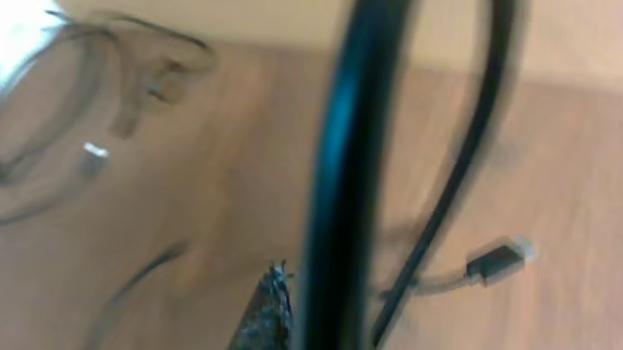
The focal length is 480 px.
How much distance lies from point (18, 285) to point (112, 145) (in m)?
0.16

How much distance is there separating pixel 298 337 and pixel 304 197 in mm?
347

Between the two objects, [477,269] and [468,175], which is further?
[468,175]

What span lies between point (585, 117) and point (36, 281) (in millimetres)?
502

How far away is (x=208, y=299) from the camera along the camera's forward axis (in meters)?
0.39

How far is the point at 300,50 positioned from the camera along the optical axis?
50.9 centimetres

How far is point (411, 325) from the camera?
35.5 centimetres

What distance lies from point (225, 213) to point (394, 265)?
15.3 cm

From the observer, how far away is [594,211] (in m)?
0.37

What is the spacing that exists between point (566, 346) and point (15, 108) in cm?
60.0

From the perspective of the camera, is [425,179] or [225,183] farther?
[225,183]

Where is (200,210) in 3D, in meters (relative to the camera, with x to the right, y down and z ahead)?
(-0.102, 0.032, 0.434)

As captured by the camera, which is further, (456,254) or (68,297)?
(68,297)

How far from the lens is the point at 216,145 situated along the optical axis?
46.8cm

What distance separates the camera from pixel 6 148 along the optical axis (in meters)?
0.52

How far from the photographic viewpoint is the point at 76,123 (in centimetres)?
51.9

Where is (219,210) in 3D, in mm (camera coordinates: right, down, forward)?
(-83, 31, 430)

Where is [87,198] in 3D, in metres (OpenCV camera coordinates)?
(-0.222, 0.023, 0.463)

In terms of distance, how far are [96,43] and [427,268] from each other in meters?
0.48

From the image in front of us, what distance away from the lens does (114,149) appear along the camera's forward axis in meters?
0.49

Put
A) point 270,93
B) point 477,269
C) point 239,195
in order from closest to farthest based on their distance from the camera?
point 477,269 → point 239,195 → point 270,93

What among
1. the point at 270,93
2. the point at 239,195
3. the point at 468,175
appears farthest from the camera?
the point at 270,93

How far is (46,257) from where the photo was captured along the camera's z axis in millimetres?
437
